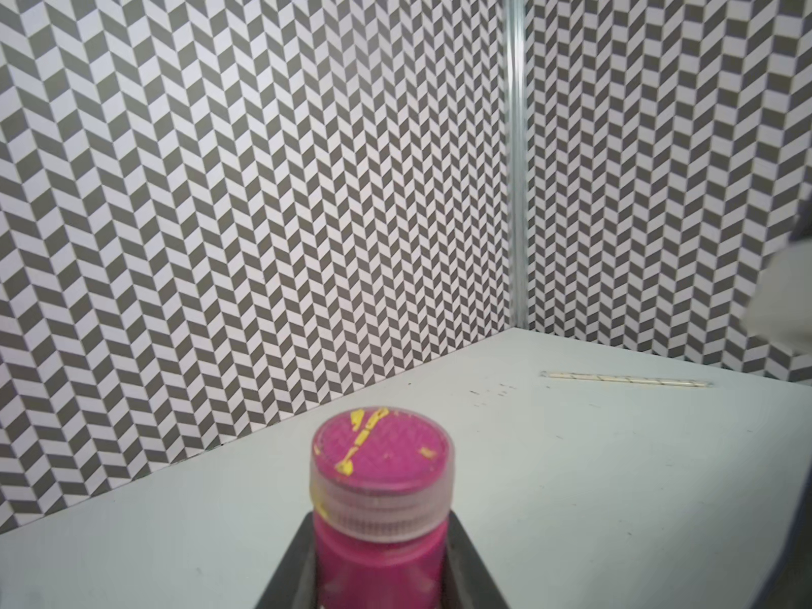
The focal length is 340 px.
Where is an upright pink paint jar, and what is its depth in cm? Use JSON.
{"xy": [377, 566], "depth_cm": 6.8}
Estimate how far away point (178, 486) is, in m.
0.437
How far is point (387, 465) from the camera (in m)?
0.071
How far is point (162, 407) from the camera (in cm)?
49.8
